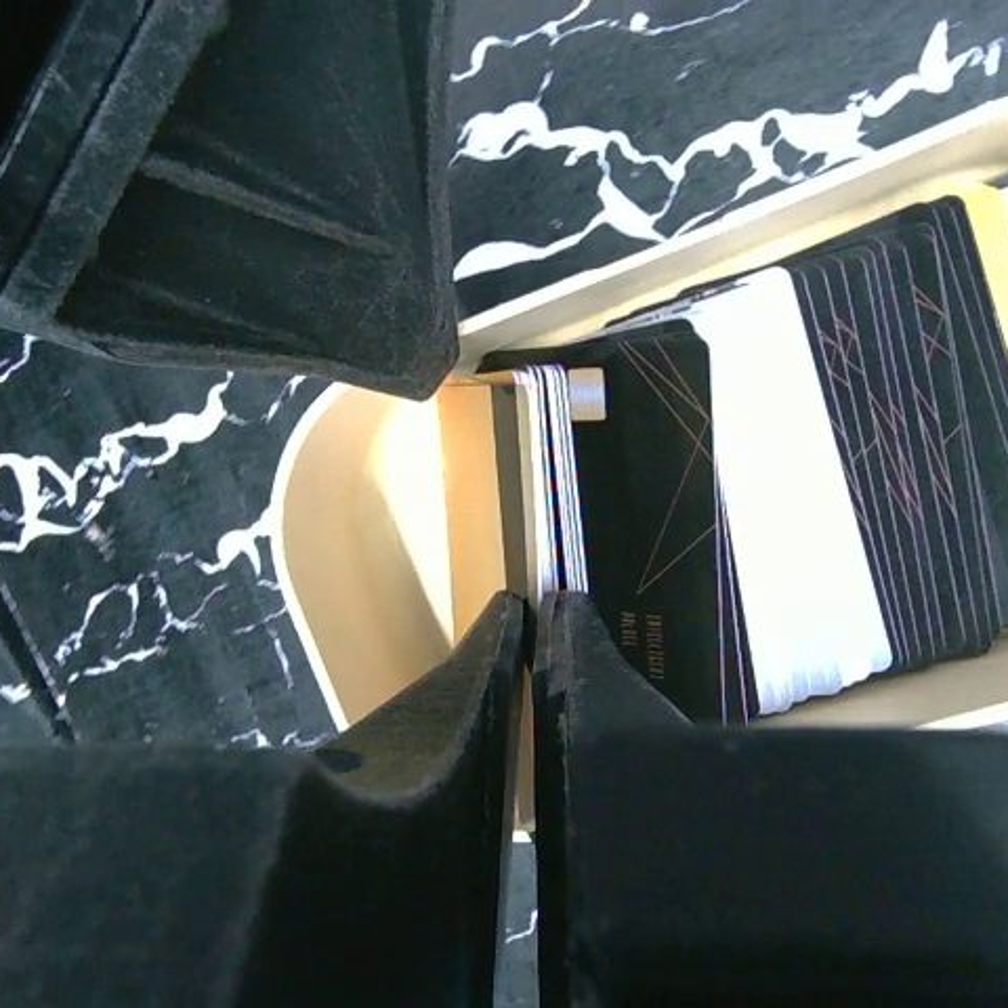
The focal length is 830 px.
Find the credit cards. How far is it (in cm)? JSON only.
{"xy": [832, 486], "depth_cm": 16.6}
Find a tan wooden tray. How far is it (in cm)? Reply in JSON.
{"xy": [360, 568], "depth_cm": 19.1}
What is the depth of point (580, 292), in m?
0.166
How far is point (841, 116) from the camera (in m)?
0.177
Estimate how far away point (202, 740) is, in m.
0.230
